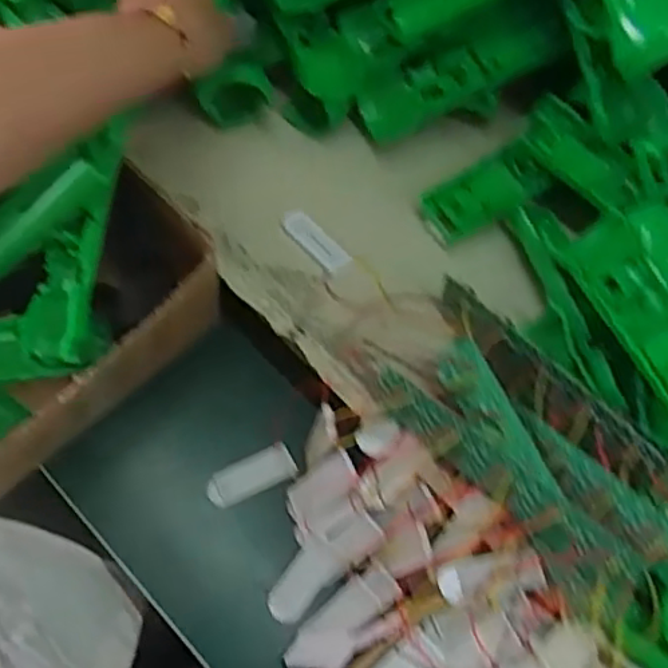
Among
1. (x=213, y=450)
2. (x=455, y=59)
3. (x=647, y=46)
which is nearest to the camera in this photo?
(x=647, y=46)

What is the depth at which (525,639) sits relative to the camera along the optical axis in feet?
1.306

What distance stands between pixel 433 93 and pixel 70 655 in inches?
17.72

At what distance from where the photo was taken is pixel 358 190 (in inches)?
22.65

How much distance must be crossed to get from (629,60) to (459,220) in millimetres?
138

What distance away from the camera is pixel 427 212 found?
541 millimetres

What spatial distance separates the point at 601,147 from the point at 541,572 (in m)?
0.284

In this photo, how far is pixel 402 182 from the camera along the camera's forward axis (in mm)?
575

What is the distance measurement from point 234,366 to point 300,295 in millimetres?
65

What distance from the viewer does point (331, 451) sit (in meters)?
0.440

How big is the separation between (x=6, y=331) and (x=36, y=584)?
167 mm

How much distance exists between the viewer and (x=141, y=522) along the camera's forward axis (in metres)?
0.472

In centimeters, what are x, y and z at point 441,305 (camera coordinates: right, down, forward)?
(6.7, -1.6, 48.3)

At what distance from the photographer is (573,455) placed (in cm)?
41.7

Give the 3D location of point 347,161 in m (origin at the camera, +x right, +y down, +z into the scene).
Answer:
(0.009, -0.127, 0.574)

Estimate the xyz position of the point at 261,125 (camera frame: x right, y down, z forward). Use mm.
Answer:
(-55, -151, 562)

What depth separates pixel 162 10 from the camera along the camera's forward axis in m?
0.409

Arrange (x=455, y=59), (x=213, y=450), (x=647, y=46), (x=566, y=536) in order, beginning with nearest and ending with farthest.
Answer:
(x=566, y=536) → (x=647, y=46) → (x=213, y=450) → (x=455, y=59)

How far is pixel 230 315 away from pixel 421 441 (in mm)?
152

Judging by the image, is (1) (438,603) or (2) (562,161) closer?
(1) (438,603)

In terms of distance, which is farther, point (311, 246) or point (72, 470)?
point (311, 246)

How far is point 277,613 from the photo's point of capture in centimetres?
43.7

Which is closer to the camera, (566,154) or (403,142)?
(566,154)
